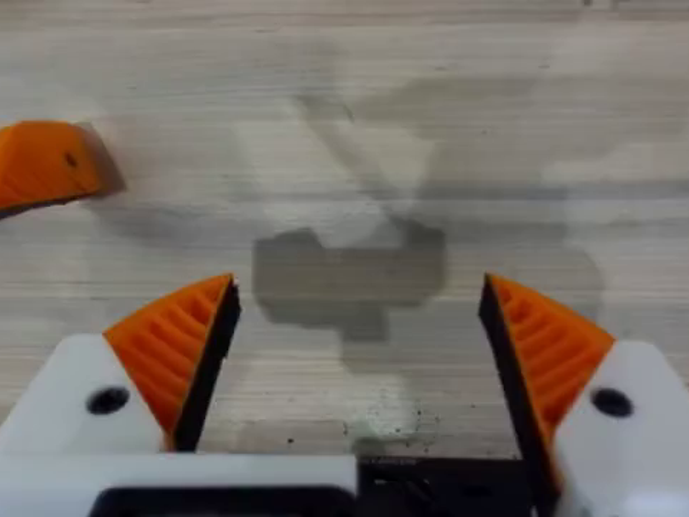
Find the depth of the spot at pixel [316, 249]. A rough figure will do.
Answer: 298 mm
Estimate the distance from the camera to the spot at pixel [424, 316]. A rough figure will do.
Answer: 304 mm
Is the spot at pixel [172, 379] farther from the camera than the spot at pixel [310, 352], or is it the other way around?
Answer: the spot at pixel [310, 352]
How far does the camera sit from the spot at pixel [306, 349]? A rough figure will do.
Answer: 313 mm
